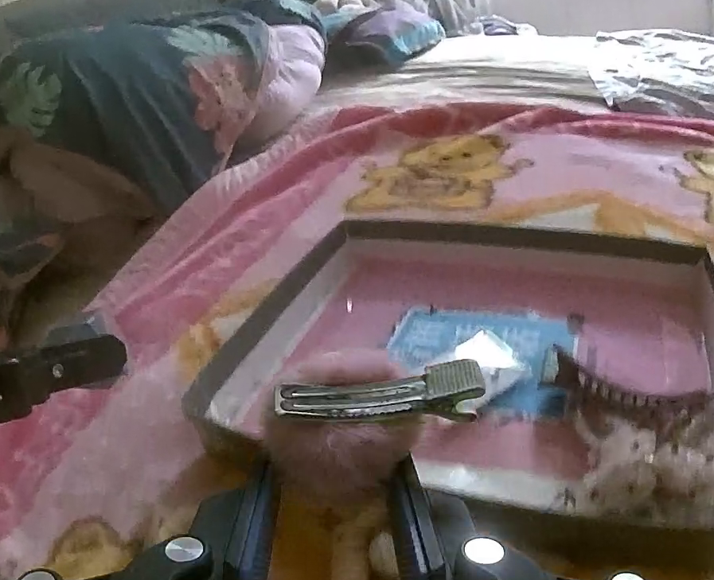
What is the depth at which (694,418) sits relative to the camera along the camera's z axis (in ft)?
0.623

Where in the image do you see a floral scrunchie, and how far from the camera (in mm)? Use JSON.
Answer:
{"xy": [672, 455], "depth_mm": 170}

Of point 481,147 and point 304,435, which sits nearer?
point 304,435

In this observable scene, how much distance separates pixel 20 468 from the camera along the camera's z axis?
0.294 meters

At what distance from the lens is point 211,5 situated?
1.713 meters

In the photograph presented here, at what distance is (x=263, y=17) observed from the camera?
0.994 meters

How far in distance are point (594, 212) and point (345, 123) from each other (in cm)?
42.5

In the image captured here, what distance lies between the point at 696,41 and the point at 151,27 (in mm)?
1619

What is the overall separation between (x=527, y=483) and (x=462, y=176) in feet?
1.287

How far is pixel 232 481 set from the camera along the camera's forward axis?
25.7 centimetres

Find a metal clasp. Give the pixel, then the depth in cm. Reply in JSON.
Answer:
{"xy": [377, 399], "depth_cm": 10.4}

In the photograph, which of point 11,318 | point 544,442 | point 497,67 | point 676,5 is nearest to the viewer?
point 544,442

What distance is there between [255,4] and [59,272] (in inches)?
31.34

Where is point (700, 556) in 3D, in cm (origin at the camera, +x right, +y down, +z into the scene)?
(15.3, 11.0, 15.0)

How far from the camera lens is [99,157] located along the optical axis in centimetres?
50.6

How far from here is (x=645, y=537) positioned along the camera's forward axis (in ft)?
0.508

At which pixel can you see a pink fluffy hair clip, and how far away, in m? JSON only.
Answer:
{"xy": [337, 447], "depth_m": 0.098}

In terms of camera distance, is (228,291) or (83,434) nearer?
(83,434)

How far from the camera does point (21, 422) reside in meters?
0.338

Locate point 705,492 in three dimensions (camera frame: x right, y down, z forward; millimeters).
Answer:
(147, 79, 152)
